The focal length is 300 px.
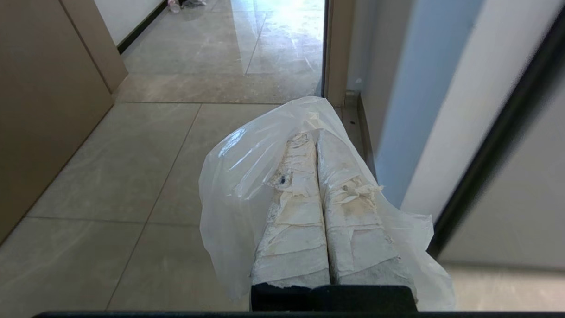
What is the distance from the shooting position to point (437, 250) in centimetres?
74.3

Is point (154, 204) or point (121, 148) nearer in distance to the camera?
point (154, 204)

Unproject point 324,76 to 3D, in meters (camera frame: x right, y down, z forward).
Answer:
(0.171, -0.339, 1.234)

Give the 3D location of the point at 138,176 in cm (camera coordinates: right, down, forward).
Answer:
(-50.9, 6.3, 106.3)

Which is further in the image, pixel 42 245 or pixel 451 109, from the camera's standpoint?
pixel 42 245

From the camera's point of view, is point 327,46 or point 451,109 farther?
point 327,46

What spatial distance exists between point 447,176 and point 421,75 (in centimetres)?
21.0

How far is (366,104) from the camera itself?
1122 mm

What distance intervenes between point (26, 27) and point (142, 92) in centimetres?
51.0

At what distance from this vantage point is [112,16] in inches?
65.98

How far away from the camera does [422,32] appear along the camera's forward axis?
0.58m

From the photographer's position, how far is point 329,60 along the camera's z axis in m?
1.15

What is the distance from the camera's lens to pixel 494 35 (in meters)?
0.40

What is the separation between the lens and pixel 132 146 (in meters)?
1.18

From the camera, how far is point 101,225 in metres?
0.93

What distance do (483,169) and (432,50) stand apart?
238mm

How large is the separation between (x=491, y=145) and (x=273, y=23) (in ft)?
5.62
